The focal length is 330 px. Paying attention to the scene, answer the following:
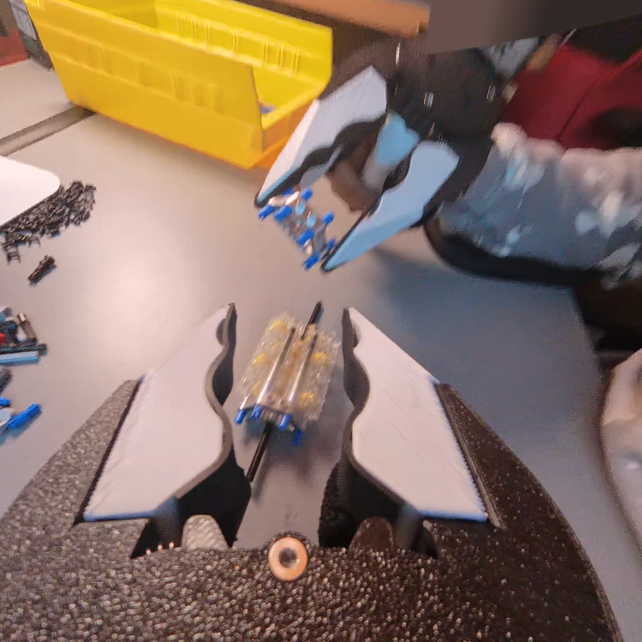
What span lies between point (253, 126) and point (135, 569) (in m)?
0.393

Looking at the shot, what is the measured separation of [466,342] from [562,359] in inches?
3.25

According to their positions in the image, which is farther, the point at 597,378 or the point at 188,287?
the point at 597,378

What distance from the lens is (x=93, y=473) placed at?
6.3cm

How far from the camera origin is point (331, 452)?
195 mm

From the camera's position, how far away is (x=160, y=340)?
0.221 m

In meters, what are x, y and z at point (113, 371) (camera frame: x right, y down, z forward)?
(-0.132, 0.032, 0.198)

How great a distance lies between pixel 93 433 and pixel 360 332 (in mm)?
84

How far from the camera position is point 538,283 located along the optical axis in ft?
1.182

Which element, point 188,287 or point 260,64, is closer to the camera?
point 188,287

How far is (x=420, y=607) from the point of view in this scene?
4.5 centimetres

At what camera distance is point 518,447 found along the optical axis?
226 millimetres

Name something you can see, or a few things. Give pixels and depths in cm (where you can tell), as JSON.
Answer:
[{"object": "clear block assembly", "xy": [290, 372]}, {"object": "grey workbench", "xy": [172, 224], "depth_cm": 30.6}]

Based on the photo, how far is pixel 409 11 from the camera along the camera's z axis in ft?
1.712

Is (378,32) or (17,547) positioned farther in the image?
(378,32)

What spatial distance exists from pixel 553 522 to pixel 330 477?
0.453 feet

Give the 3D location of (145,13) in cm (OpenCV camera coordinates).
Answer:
(-25.4, -43.4, 49.2)

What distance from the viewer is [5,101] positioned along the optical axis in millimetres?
394
